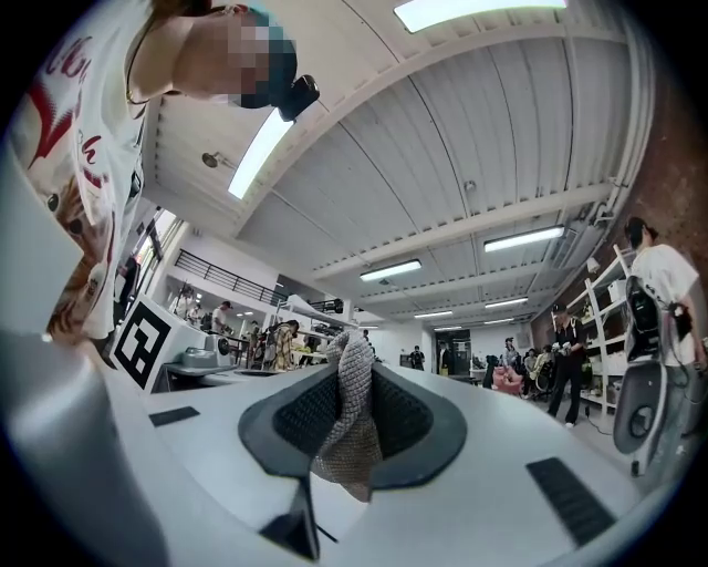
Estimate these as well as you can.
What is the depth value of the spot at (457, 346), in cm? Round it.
Around 562 cm.
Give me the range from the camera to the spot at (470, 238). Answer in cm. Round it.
About 243 cm.
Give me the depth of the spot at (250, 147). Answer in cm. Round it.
Its depth is about 111 cm.
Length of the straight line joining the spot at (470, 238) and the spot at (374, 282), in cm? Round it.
Close to 250 cm.
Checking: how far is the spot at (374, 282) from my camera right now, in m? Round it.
Around 4.32 m.
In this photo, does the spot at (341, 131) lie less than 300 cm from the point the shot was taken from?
Yes
